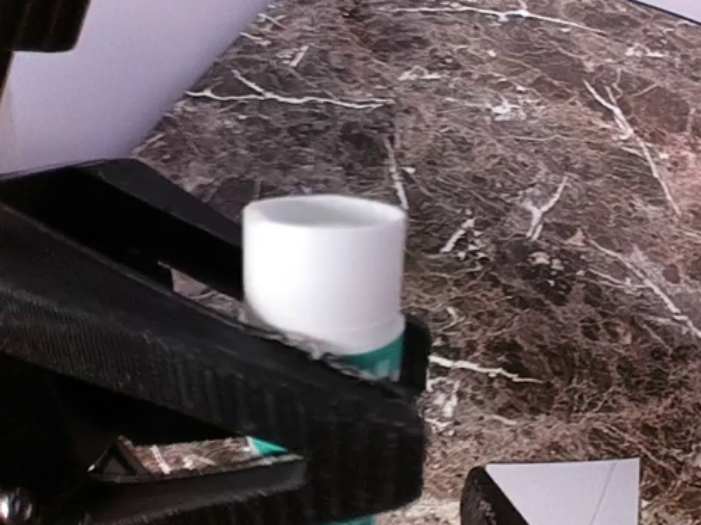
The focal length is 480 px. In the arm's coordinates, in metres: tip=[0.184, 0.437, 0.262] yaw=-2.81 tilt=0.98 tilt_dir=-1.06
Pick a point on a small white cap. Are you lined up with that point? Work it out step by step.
Small white cap: pixel (325, 253)
Going straight down, the gripper lands at: (362, 490)
Offset right in the image ≈ 0.010 m, ignoring height (the point only appears left of the landing spot because of the viewpoint)
Offset up in the image ≈ 0.027 m
Image right, in the arm's axes = (cos(yaw), sin(yaw)) = (cos(-2.81), sin(-2.81)) = (-0.946, -0.326)
Image up, in the arm's axes = (-sin(yaw), cos(yaw)) = (0.326, -0.946)
Move = offset right × image right + offset up × image up = 0.010 × (-0.946, -0.326) + 0.027 × (0.326, -0.946) = (-0.001, -0.029) m
New position = tip + move = (0.184, 0.437) + (-0.001, -0.029) = (0.183, 0.408) m
Distance to move = √((-0.001)² + (-0.029)²) = 0.029 m
Lined up (within 0.02 m)? 0.029 ≥ 0.02, so no
